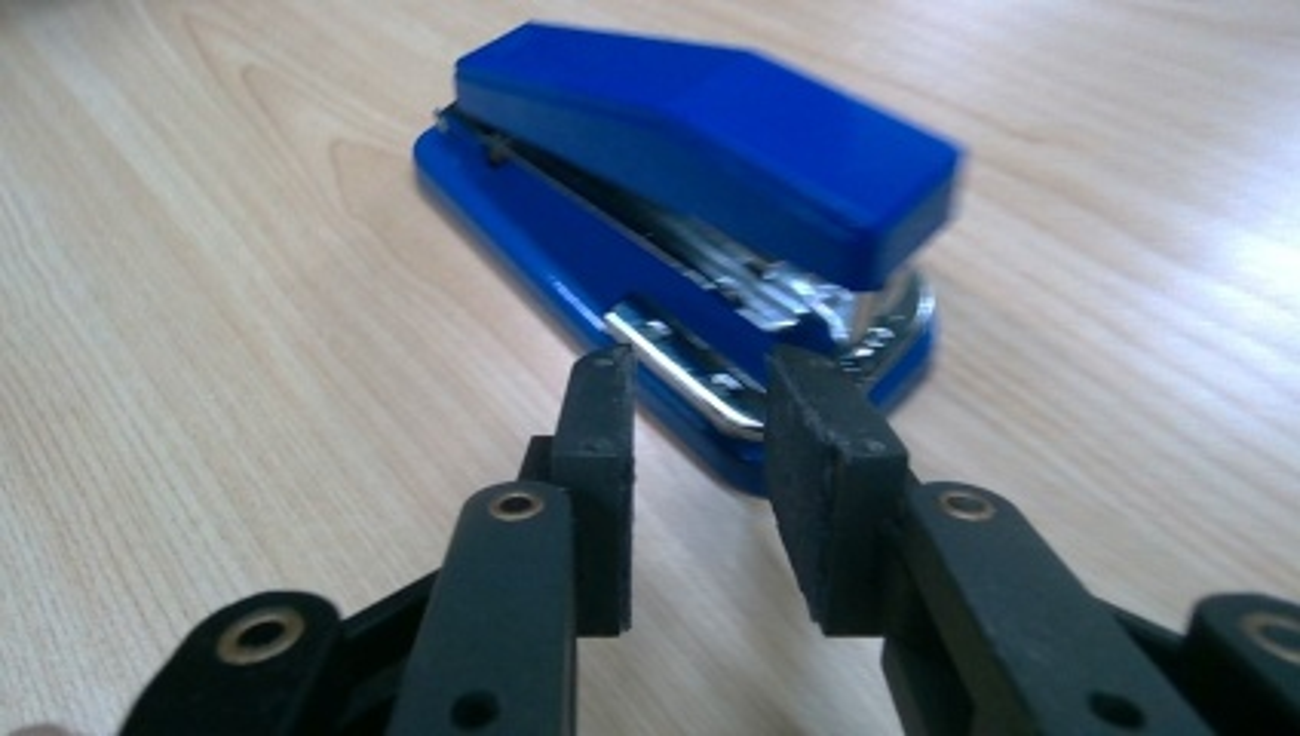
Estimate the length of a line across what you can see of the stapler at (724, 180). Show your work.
Physical size: about 6.6 cm
Opposite edges: (577, 337), (817, 83)
Apparent size = sqrt((817 - 577)^2 + (337 - 83)^2) = 349 px
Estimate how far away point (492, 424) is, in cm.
13.8
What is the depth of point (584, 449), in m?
0.073
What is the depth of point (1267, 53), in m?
0.188
